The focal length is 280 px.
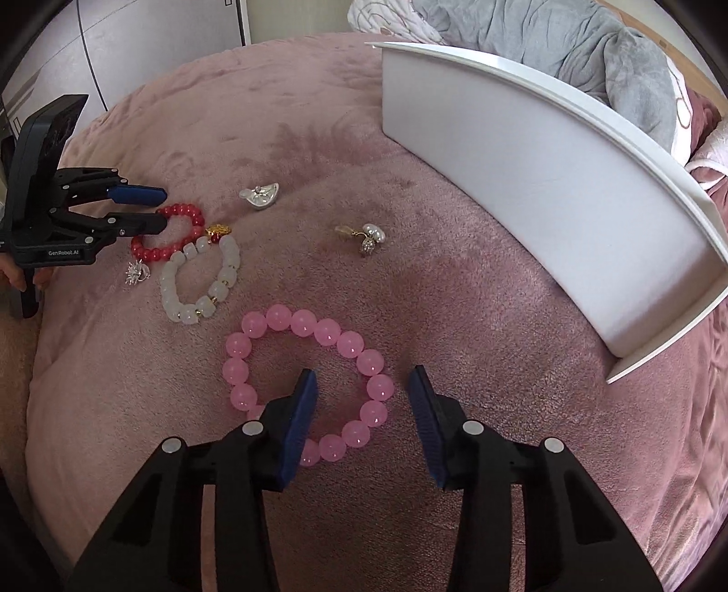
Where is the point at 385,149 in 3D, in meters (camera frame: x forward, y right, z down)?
(0.225, 0.020, -0.139)

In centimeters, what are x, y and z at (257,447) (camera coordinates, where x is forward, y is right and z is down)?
(6.6, -2.9, 4.0)

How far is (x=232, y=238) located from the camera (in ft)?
0.514

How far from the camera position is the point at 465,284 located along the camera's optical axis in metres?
0.143

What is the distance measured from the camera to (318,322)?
0.127 m

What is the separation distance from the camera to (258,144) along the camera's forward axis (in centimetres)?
22.8

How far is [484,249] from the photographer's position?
0.155 meters

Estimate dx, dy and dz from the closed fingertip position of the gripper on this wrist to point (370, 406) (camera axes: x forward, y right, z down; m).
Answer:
(-0.015, 0.002, 0.008)

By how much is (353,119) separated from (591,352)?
301 mm

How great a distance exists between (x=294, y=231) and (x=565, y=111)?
16.2 cm

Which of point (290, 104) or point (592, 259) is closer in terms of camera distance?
point (592, 259)

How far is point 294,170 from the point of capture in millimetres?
202

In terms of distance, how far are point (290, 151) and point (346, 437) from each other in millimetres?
229

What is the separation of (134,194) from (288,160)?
147 mm

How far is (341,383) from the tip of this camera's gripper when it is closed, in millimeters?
15

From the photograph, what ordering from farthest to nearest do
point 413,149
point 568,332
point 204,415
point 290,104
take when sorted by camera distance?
point 290,104, point 413,149, point 568,332, point 204,415

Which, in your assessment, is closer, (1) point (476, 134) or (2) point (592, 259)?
(2) point (592, 259)

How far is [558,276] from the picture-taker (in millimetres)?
140

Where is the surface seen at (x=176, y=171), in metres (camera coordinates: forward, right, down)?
(0.211, -0.187, -0.131)

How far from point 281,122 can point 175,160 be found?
12.6cm

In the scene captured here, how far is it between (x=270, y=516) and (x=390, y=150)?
0.273 m

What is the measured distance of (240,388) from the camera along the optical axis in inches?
4.34

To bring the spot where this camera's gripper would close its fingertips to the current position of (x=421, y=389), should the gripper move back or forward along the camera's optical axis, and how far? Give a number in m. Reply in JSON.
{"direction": "back", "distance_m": 0.032}

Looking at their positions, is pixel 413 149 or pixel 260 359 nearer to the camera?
pixel 260 359

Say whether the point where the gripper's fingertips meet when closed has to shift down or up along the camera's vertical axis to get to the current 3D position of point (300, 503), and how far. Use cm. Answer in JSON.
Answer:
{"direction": "down", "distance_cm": 4.6}

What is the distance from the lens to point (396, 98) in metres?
0.190

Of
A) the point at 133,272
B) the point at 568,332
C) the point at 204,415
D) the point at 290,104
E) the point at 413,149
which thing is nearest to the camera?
the point at 204,415
